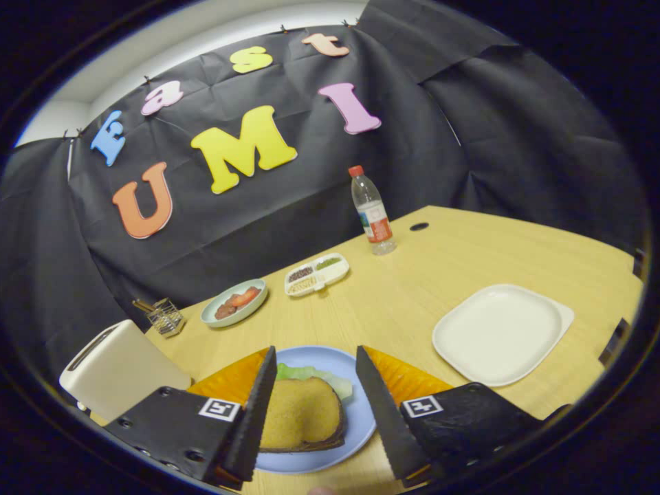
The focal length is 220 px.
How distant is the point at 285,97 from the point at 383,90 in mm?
420

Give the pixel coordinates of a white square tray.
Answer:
[502,333]

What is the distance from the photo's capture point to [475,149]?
676mm

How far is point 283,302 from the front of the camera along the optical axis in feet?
1.56

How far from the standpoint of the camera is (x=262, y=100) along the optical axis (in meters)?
0.67

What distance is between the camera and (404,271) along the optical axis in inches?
16.11

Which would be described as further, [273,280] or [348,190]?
[348,190]

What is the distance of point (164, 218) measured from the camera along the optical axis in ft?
2.27

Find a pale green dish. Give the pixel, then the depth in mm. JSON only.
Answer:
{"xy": [235, 303], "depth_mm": 509}

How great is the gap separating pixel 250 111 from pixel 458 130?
865 mm

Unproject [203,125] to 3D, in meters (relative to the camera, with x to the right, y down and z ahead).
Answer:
(-0.506, -0.574, 0.649)

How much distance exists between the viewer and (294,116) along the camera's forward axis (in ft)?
2.34

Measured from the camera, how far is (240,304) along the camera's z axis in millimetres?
507

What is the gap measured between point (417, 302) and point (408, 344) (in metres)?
0.09

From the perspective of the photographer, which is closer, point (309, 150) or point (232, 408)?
point (232, 408)

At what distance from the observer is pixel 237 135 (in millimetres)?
693

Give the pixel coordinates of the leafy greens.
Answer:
(316,374)

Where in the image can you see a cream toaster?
[119,371]

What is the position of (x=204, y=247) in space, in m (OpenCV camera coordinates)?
(-0.478, -0.001, 0.750)

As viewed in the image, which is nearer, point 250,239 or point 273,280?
point 273,280

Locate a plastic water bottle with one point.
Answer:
[372,209]

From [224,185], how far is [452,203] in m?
0.95

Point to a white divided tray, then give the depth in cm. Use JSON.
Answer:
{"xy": [317, 273], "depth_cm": 52.9}
